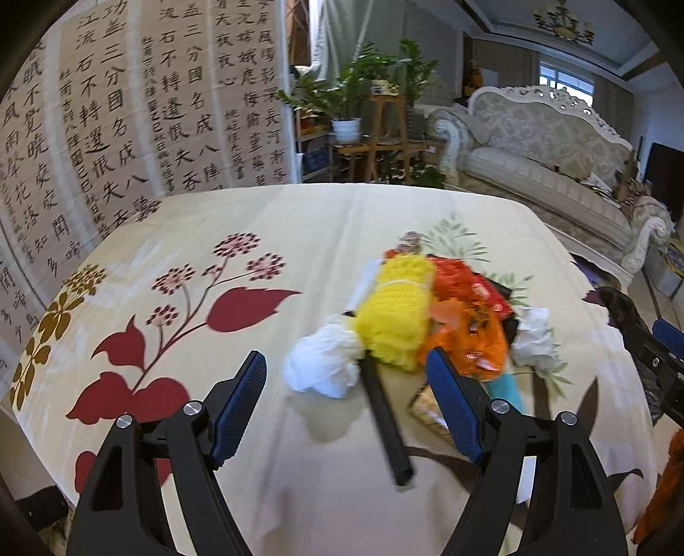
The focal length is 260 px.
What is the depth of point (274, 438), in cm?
13.6
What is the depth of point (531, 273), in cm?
24.5
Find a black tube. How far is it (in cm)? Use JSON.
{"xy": [395, 450], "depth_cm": 12.4}
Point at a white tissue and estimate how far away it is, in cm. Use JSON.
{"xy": [321, 362], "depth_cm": 14.3}
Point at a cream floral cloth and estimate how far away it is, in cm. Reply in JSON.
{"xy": [217, 276], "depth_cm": 24.8}
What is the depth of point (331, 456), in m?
0.13
